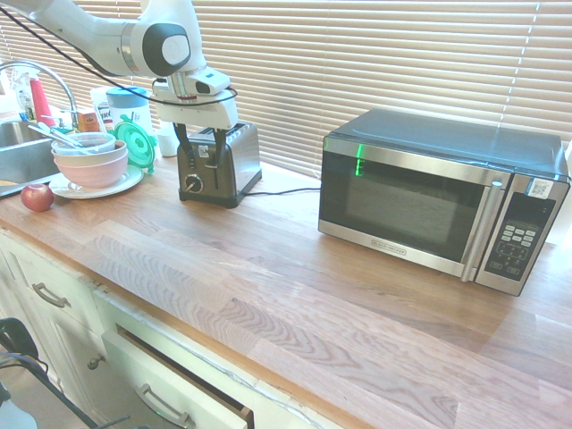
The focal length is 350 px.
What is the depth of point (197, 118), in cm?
77.1
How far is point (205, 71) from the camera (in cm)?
71.6
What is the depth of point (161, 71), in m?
0.62
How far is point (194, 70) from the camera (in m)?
0.70
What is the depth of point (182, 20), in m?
0.64
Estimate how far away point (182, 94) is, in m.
0.73
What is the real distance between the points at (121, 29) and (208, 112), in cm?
21.4
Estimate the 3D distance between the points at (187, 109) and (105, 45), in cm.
19.7
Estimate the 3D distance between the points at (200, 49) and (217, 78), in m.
0.06
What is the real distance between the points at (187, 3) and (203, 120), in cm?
21.9
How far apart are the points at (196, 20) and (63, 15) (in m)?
0.22
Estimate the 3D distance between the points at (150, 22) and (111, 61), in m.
0.10
